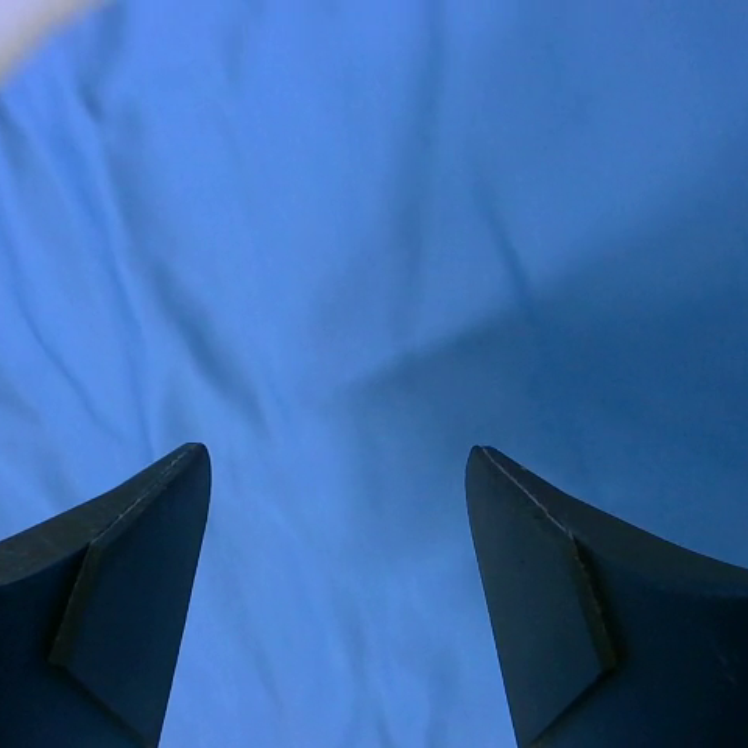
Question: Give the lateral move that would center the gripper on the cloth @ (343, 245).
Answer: 5 millimetres right

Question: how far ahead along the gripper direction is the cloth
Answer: about 72 millimetres

